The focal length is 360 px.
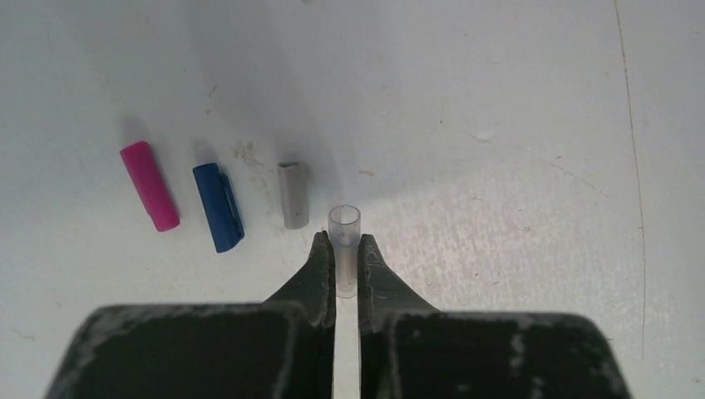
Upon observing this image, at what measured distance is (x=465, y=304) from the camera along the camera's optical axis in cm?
18.9

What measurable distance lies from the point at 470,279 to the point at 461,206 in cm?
4.1

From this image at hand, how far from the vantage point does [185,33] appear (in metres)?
0.148

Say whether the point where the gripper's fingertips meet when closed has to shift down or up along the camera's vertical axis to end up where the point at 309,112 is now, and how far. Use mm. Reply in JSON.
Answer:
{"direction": "up", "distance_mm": 56}

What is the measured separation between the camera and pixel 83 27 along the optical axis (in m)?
0.148

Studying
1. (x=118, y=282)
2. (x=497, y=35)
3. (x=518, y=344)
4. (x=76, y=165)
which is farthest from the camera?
(x=118, y=282)

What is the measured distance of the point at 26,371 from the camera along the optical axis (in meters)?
0.208

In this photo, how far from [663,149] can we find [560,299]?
0.087 m

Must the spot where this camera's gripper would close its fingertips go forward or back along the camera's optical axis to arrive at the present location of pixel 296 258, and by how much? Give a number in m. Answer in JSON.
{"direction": "forward", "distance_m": 0.032}

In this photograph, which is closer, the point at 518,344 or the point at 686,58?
the point at 518,344

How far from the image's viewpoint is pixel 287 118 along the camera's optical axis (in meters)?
0.159

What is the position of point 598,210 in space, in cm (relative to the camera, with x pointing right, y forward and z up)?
(11.8, 17.1, -0.5)

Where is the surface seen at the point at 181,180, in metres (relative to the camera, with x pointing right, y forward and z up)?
(-0.082, 0.169, 0.009)

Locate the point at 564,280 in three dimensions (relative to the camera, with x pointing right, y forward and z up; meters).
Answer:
(0.109, 0.184, -0.042)

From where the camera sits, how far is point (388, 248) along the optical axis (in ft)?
0.588

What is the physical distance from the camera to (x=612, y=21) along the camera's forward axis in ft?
0.474

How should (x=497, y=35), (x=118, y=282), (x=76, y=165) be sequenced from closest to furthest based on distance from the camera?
(x=497, y=35), (x=76, y=165), (x=118, y=282)

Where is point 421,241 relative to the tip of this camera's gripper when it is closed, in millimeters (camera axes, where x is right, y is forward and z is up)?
(36, 28, -3)

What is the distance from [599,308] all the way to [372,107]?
6.34 inches

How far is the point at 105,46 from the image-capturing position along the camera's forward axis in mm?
150

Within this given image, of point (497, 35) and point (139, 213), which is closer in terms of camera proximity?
point (497, 35)

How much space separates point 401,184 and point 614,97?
0.100 metres

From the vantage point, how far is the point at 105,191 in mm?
171

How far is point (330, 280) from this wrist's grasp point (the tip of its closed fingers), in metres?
0.052

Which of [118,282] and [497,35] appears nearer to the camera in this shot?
[497,35]

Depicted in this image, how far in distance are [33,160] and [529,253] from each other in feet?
0.800
